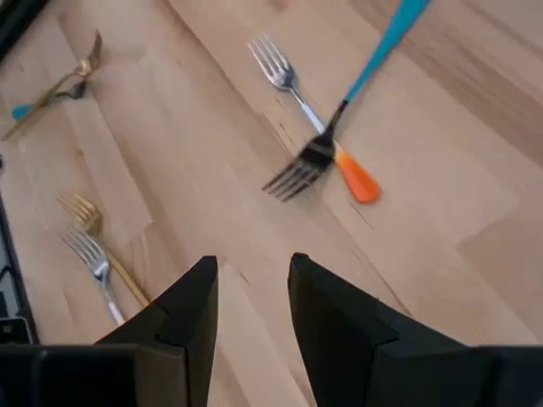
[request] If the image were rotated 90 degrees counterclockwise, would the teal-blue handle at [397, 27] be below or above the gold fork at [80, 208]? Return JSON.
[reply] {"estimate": "above"}
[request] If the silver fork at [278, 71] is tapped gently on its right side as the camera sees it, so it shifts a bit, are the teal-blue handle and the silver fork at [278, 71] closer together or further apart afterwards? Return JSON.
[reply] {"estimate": "further apart"}
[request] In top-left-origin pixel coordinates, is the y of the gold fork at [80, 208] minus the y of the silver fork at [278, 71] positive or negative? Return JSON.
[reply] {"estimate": "positive"}
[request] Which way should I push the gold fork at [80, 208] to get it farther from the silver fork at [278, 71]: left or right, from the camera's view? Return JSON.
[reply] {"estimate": "left"}
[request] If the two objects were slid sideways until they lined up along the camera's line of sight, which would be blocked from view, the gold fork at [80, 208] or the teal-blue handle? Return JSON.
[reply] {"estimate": "the gold fork"}
